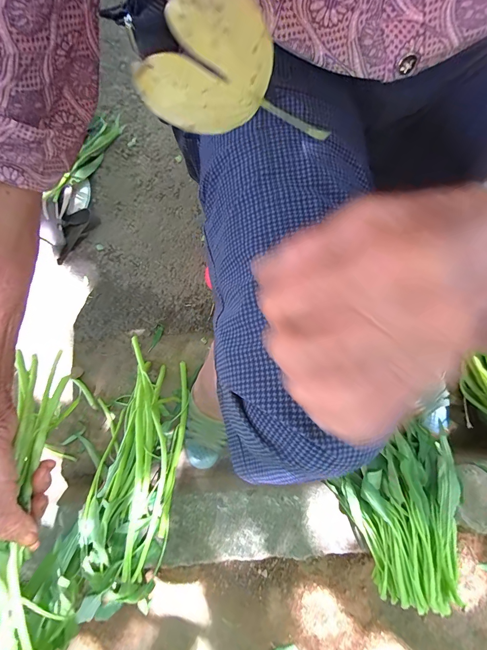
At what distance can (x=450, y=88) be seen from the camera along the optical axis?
265mm

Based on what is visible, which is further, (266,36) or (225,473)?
(225,473)

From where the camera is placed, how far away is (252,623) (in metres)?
0.523

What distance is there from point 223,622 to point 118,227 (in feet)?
2.409

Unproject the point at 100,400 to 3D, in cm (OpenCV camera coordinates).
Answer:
(-27.1, 14.3, 61.4)

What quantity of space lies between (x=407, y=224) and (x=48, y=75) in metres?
0.244

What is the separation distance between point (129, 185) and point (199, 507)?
630mm

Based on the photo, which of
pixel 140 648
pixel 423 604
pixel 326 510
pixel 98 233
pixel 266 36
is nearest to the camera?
pixel 266 36

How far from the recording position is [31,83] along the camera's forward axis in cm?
20.7

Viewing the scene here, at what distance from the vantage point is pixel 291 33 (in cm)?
19.1

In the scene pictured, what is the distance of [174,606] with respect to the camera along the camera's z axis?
20.68 inches

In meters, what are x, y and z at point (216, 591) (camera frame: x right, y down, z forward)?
(-0.045, 0.439, 0.532)

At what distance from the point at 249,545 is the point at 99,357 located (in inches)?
16.65

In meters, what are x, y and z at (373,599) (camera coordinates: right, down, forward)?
(0.214, 0.449, 0.530)

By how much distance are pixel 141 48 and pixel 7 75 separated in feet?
0.601

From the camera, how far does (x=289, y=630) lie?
523 millimetres

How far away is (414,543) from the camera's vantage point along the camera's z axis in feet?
1.264

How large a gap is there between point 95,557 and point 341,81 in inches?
23.72

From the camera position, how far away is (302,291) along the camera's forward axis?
0.423ft

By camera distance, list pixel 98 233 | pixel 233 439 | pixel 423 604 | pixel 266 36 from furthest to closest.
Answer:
pixel 98 233, pixel 423 604, pixel 233 439, pixel 266 36

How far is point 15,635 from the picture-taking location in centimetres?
24.9

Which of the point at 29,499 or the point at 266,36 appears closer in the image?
the point at 266,36

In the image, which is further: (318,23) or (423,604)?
(423,604)
